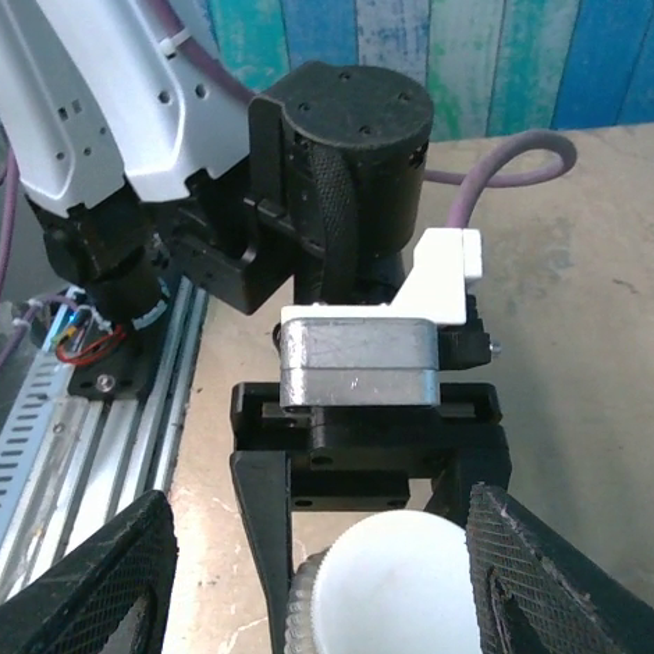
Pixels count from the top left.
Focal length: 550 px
Operator: In a top-to-bottom list of what's in the photo, would the white cap at 391,590 be placed after the metal block at 338,361?
Robot: yes
Operator: Counting pixel rows from the top of the image, which of the white cap at 391,590 or the metal block at 338,361 has the lower row index?
Robot: the metal block
